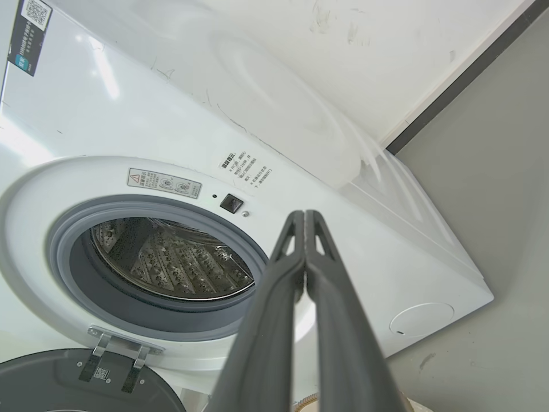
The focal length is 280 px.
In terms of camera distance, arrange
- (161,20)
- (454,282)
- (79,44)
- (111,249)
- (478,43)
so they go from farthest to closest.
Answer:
(478,43) → (111,249) → (454,282) → (161,20) → (79,44)

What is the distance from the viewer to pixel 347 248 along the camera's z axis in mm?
378

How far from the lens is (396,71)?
791mm

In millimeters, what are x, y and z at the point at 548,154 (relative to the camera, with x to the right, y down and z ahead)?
(540, -101, 495)

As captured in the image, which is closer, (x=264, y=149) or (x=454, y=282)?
(x=264, y=149)

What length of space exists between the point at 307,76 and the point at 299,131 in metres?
0.506

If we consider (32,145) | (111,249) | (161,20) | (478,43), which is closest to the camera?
(32,145)

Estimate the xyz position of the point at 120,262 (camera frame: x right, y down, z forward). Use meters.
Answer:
(-0.316, 0.117, 0.611)

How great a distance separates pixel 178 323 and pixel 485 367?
56.3cm

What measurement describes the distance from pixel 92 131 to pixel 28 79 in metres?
0.067

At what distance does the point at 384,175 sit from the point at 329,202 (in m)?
0.284

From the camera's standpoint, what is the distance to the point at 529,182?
507 mm

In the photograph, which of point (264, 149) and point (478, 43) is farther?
point (478, 43)

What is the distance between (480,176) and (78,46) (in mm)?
747

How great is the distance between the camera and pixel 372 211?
14.13 inches

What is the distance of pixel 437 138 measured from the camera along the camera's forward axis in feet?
2.648

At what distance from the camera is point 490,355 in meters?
0.433

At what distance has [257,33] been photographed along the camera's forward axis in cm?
76.3

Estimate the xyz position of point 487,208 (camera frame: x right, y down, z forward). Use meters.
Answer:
(0.458, 0.004, 0.564)

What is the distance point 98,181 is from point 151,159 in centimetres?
9.3

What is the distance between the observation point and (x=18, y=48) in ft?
0.838

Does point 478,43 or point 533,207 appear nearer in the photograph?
point 533,207

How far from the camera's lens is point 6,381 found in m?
0.462
